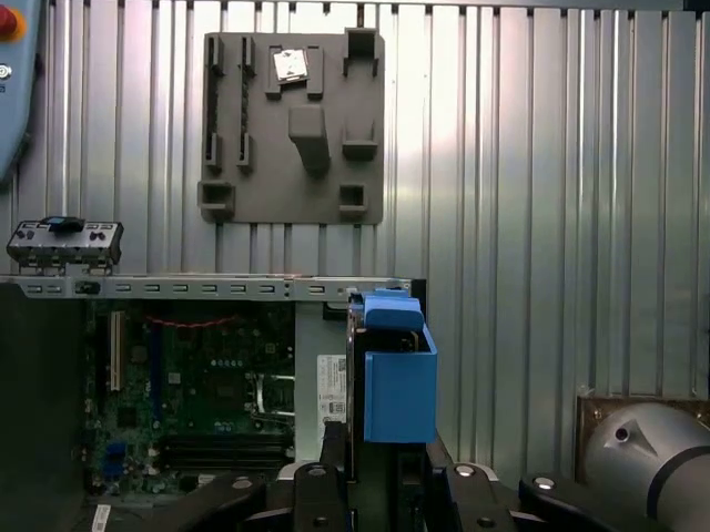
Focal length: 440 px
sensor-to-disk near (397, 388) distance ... 11.6 centimetres
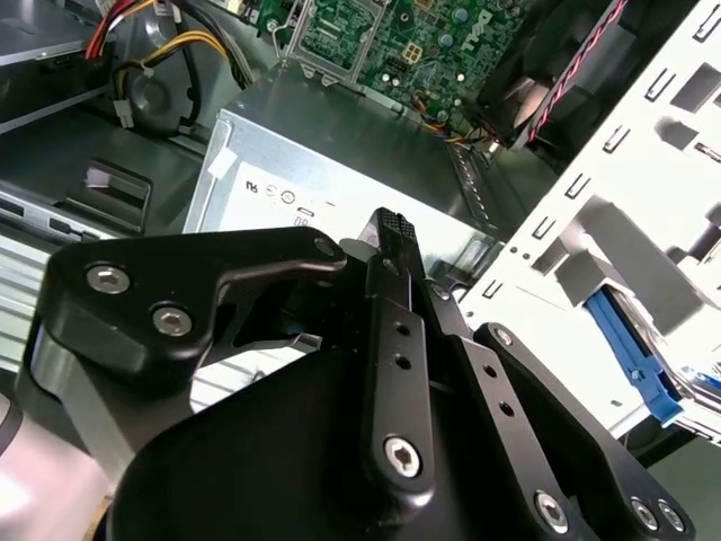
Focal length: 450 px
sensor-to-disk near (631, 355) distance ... 31.2 centimetres
